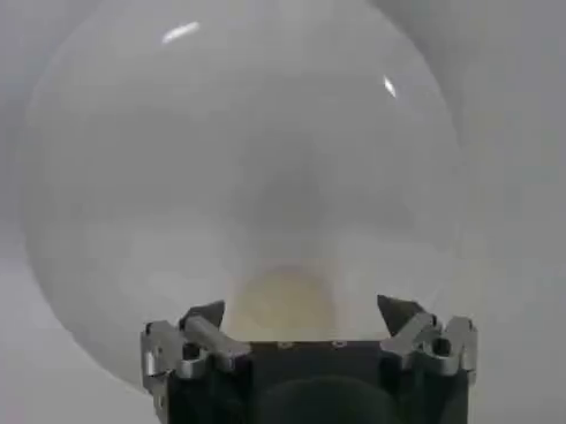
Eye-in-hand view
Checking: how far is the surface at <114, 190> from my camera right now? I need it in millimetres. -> roughly 262 millimetres
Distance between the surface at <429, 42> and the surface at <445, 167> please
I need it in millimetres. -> roughly 100 millimetres
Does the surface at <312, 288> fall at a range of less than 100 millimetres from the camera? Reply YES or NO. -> NO
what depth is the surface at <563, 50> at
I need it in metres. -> roughly 0.316 metres
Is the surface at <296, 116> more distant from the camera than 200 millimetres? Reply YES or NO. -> YES
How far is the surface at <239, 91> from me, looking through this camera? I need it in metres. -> roughly 0.270 metres
